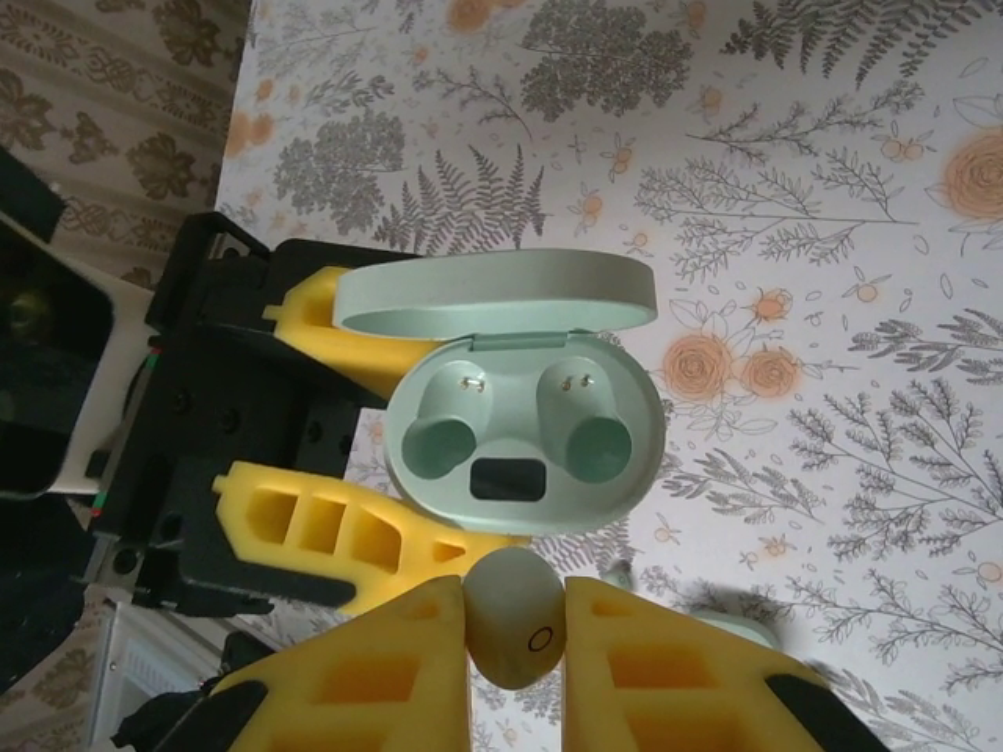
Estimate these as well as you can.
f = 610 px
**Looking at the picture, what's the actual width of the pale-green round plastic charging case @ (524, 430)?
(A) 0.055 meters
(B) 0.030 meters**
A

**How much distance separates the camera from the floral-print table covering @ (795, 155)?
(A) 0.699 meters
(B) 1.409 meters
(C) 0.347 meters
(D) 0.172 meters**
C

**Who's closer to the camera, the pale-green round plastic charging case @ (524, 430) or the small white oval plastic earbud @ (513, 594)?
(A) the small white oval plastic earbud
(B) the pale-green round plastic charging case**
A

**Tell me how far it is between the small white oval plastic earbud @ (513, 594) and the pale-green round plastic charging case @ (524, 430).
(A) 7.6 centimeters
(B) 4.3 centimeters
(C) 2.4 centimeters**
B

